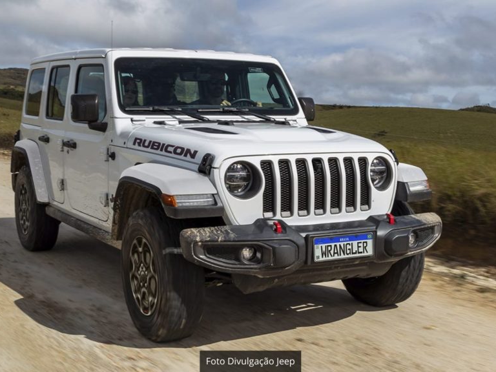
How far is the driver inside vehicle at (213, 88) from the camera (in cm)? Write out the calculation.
Edge pixels: (194, 102), (229, 102)
Physical size ≈ 29.7 cm
Apparent size = 229 - 194 = 35 px
Focal length ≈ 680 px
Distance = focal length * physical size / apparent size = 680 * 29.7 / 35 = 577.0 cm
